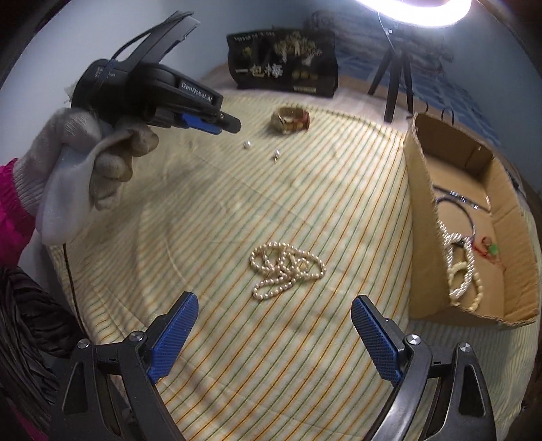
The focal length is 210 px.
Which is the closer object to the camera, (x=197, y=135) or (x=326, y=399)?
(x=326, y=399)

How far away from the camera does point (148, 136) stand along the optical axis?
0.133m

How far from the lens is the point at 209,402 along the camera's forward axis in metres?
0.124

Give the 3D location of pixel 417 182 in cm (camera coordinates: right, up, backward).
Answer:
(14.9, 5.5, -17.3)

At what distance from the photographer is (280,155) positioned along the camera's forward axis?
0.825 feet

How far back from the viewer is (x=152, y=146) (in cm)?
15.1

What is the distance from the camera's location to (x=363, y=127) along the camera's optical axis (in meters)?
0.273

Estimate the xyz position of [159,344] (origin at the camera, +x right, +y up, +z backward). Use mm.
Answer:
(-46, -43, -67)

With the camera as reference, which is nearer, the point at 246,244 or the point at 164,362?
the point at 164,362

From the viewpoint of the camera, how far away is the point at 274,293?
0.167 m

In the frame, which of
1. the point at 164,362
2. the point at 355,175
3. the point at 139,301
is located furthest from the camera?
the point at 355,175

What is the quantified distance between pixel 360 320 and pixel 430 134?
288mm

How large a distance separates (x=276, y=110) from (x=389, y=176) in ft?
0.649

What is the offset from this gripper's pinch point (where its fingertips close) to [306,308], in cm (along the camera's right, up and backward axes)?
(2.5, -2.1, -3.0)

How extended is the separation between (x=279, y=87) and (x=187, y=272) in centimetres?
40.6

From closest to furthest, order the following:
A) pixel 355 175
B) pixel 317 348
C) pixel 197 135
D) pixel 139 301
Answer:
pixel 317 348 < pixel 139 301 < pixel 355 175 < pixel 197 135

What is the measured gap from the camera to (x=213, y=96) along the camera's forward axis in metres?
0.145

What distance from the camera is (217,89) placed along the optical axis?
415mm

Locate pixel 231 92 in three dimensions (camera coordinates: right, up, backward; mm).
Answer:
(-95, 326, -387)

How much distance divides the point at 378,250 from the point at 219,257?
0.149 meters

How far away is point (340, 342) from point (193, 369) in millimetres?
123

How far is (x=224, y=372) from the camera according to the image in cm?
13.8

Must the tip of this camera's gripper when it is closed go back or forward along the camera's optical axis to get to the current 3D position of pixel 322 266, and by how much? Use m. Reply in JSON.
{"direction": "forward", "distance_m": 0.046}

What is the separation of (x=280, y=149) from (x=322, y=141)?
60 mm

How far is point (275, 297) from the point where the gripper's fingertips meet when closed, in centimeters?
4.0

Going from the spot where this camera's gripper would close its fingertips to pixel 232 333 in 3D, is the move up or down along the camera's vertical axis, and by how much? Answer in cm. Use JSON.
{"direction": "down", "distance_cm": 4.2}

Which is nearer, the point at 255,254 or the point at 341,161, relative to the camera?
the point at 255,254
